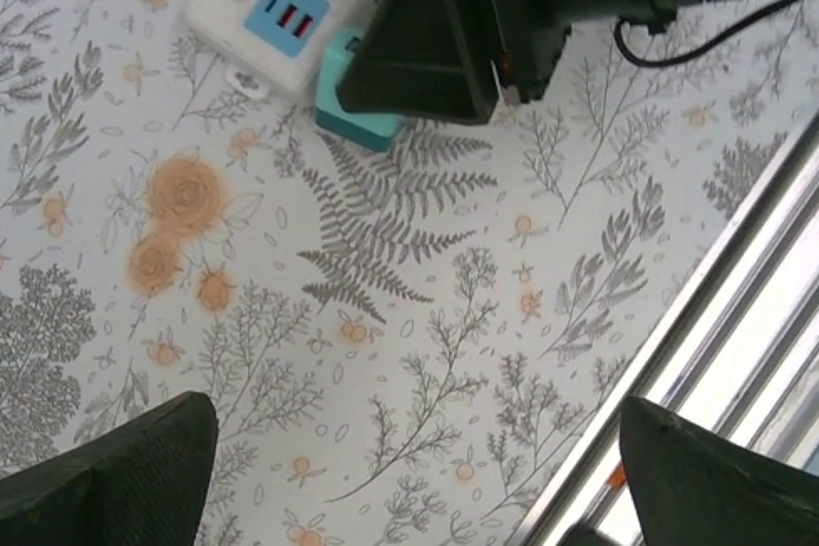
**Question:** If we cropped this photo down to only its left half, would the metal rail at (818, 275) still be in it?
**Answer:** no

**Question:** If this image were displayed normally, would the metal rail at (818, 275) show up on the right or left half?
**Answer:** right

